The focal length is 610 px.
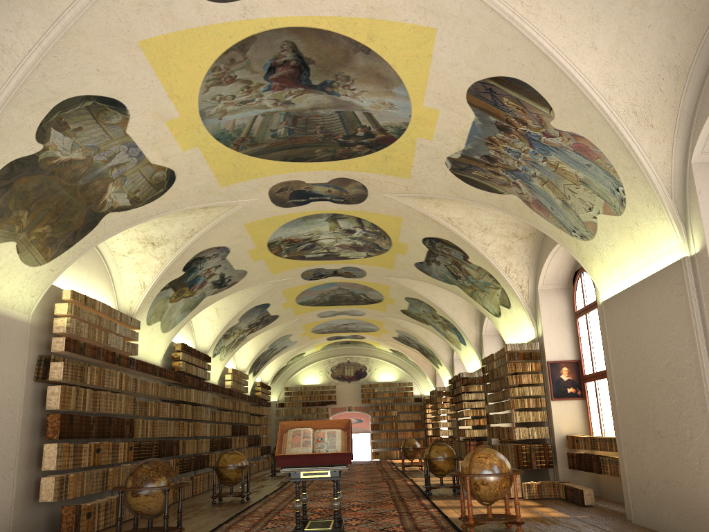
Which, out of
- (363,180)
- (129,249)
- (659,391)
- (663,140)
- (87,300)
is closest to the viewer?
(663,140)

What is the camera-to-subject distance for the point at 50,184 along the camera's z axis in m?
10.4

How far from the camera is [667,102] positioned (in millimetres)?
8495

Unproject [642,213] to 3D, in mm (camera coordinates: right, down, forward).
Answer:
(4432, -995, 9458)

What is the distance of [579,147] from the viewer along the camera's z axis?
9631mm

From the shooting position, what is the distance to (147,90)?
973 cm

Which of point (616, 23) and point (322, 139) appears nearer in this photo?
point (616, 23)

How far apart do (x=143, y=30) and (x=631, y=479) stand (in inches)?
422

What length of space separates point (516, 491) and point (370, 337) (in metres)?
27.1

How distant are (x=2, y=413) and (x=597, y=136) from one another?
10942 millimetres

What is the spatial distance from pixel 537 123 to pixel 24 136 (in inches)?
311

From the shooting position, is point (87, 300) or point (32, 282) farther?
point (87, 300)

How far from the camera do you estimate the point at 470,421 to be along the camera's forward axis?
23.1 metres

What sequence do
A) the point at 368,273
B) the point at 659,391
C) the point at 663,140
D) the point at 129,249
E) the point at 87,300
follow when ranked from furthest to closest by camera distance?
the point at 368,273, the point at 129,249, the point at 87,300, the point at 659,391, the point at 663,140

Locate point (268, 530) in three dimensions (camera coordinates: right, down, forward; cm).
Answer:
(-162, 472, 1151)

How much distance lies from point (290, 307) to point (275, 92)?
17.0 metres

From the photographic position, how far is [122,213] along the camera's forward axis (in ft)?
41.5

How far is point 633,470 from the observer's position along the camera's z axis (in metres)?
10.7

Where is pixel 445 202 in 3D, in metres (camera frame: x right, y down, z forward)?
(2.20, -1.83, 14.85)

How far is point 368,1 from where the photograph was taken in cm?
835

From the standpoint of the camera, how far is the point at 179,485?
10.5 metres

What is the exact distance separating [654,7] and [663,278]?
3943 mm

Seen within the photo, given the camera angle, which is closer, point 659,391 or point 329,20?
point 329,20
